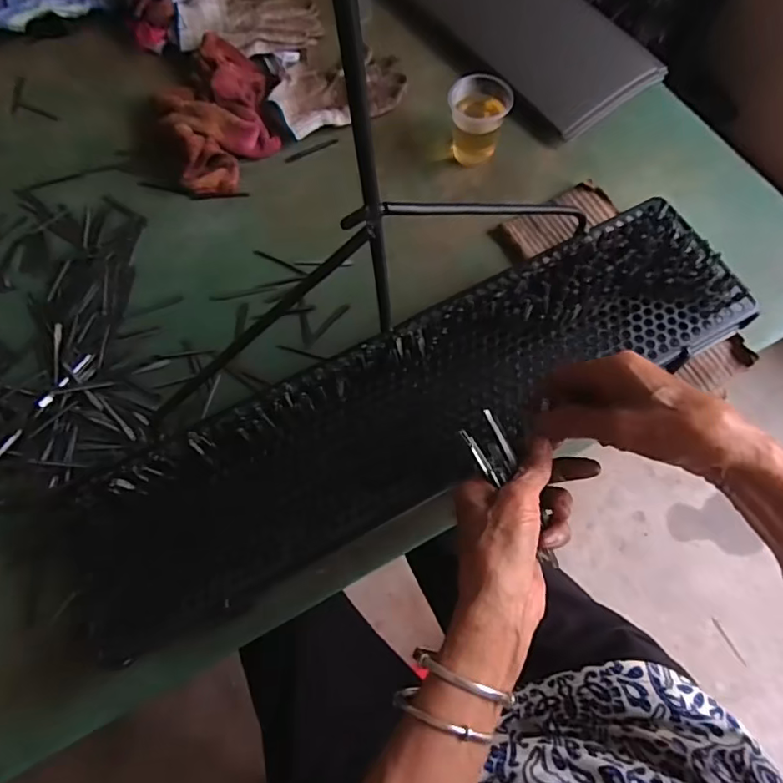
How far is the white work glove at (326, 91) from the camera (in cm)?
65.1
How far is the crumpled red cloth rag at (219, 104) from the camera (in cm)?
62.4
